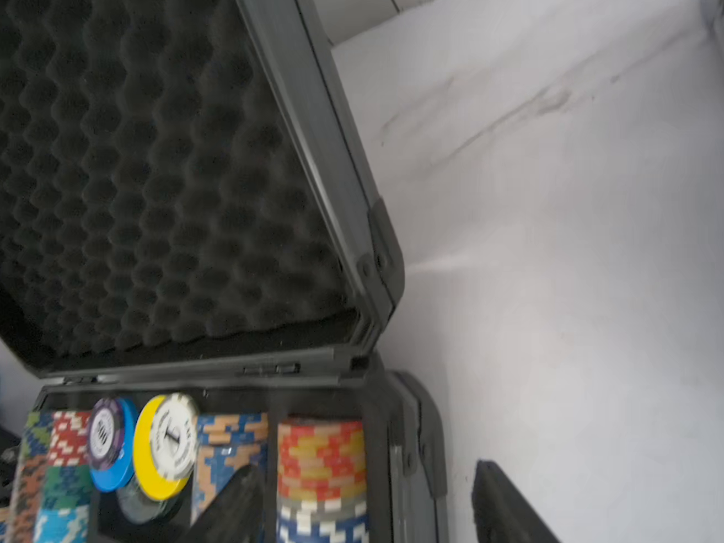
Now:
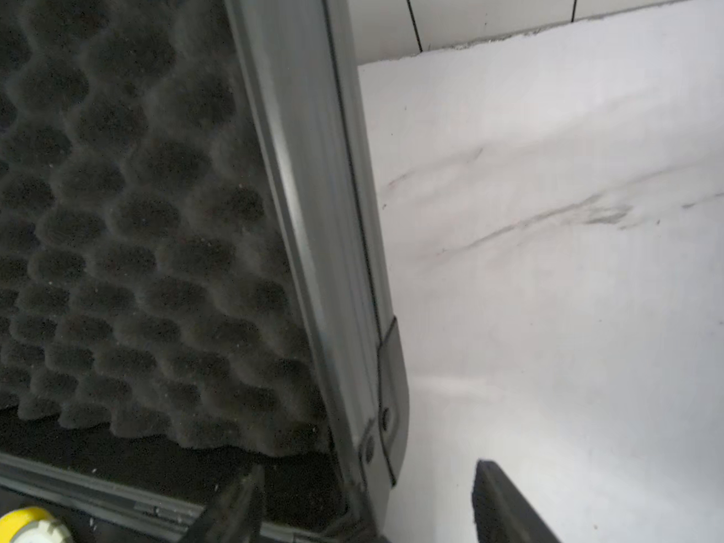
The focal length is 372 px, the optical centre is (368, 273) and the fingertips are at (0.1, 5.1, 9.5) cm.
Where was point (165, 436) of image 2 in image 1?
[243, 330]
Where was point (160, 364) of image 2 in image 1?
[233, 275]
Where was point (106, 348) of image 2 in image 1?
[196, 274]
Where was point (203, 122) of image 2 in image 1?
[232, 86]
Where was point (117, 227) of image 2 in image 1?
[193, 172]
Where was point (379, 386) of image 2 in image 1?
[373, 239]
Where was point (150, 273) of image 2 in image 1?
[218, 207]
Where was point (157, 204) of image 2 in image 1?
[215, 154]
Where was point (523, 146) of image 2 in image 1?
[483, 67]
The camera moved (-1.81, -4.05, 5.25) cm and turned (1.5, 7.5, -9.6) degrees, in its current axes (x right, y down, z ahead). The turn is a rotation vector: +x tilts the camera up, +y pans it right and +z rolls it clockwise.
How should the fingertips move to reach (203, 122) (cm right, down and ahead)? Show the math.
In image 1: (232, 86)
Lens distortion: small, but non-square pixels can throw off triangulation
Depth ~ 8.4 cm
Right of the camera ~ -3.7 cm
Down from the camera ~ -3.2 cm
From the fingertips = (right, down, depth) - fingertips = (-3.7, -3.2, 8.4) - (0.1, 5.1, 9.5) = (-3.8, -8.3, -1.1) cm
Is that point where the fingertips would close? no
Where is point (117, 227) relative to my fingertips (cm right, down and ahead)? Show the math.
In image 1: (193, 172)
Lens distortion: small, but non-square pixels can throw off triangulation
Depth ~ 10.2 cm
Right of the camera = (x - centre x) * depth / focal length = (117 - 368) * 10.2 / 372 = -6.9 cm
Down from the camera = (y - centre y) * depth / focal length = (227 - 273) * 10.2 / 372 = -1.3 cm
From the fingertips = (right, down, depth) - fingertips = (-6.9, -1.3, 10.2) - (0.1, 5.1, 9.5) = (-7.0, -6.4, 0.7) cm
Is that point where the fingertips would close? no
